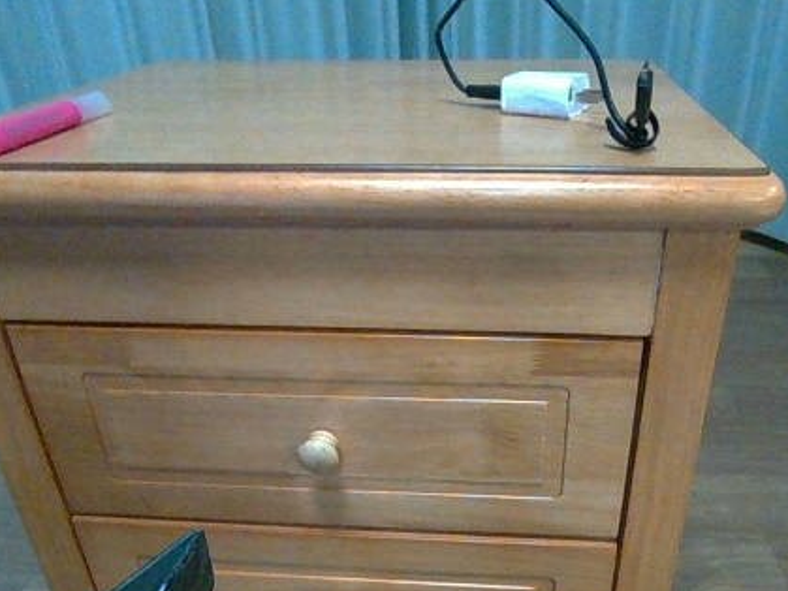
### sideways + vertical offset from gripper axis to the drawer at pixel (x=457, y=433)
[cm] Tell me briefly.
The gripper should go 0.1 centimetres left and 17.9 centimetres down.

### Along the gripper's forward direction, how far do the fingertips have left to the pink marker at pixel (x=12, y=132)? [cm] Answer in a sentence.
Counting only the direction the gripper points, the pink marker at pixel (x=12, y=132) is ahead of the jaw tips by 33.0 centimetres.

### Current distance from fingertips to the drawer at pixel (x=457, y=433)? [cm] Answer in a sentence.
Measured at the fingertips, my distance to the drawer at pixel (x=457, y=433) is 34.3 centimetres.

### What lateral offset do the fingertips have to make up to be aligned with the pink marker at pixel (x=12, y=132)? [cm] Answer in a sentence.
Measured sideways from the fingers, the position of the pink marker at pixel (x=12, y=132) is 23.8 centimetres left.

